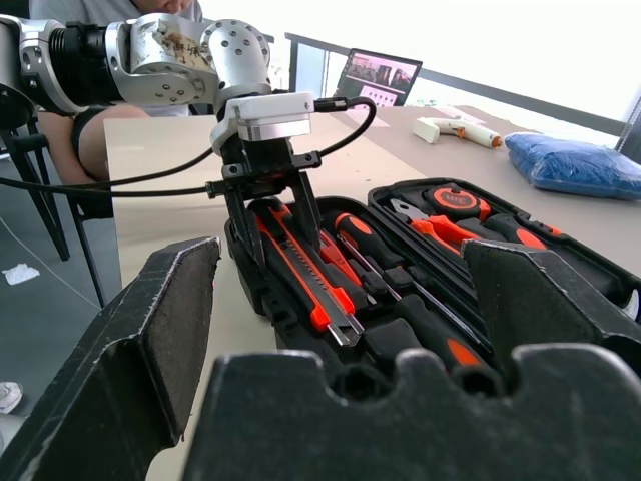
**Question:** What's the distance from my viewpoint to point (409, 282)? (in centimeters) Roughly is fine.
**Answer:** 29

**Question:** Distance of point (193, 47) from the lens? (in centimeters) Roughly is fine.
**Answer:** 29

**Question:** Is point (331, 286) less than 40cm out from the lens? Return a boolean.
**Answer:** True

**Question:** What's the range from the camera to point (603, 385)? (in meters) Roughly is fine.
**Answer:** 0.05

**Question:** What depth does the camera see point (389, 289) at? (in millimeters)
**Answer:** 291

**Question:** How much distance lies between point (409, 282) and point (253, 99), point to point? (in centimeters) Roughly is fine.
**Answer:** 17

